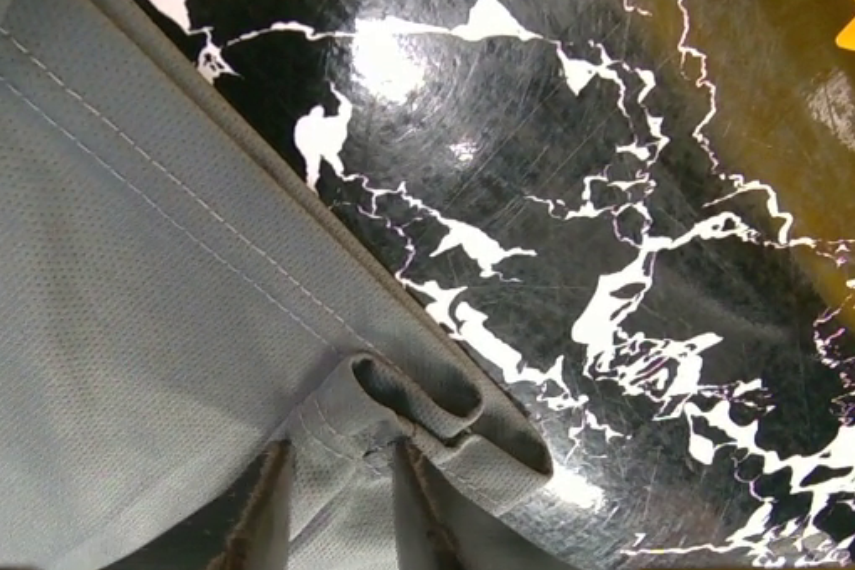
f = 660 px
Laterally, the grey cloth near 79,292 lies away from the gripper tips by 5.0 cm to the left.
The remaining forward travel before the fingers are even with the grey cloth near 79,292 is 1.2 cm.
